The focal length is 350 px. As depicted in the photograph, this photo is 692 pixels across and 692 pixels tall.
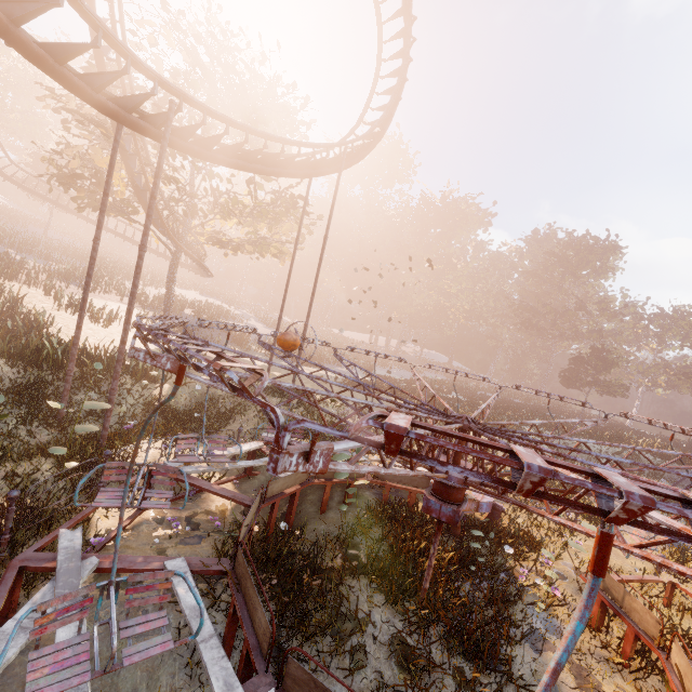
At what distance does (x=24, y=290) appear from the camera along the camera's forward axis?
2222cm

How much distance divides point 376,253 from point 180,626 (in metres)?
59.6

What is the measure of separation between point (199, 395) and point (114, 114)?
1044 cm

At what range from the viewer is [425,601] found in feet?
19.4

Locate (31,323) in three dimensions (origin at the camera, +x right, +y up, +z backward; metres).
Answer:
(-15.73, 1.11, -17.33)

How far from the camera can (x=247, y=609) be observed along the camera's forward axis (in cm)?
439

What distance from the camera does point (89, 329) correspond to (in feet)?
66.7

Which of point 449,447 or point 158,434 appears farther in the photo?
point 158,434

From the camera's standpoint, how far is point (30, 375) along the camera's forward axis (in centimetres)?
1101

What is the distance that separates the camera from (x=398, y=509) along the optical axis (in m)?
8.91

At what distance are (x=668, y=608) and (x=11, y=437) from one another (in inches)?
651

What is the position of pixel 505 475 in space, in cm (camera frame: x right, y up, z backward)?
(273, -221, -592)

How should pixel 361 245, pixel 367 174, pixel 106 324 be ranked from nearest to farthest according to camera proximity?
pixel 106 324
pixel 361 245
pixel 367 174

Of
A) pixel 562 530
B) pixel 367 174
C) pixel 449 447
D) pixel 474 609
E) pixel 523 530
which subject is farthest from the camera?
pixel 367 174

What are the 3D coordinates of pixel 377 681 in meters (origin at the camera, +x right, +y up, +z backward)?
(0.42, -4.41, -4.55)

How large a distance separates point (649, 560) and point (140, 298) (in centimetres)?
3485

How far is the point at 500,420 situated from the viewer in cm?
2395

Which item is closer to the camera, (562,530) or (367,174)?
(562,530)

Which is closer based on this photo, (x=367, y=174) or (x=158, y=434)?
(x=158, y=434)

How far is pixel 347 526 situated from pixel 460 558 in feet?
8.07

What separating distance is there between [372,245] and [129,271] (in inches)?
1546

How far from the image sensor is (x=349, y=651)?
16.9 ft

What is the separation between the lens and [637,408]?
56.6m
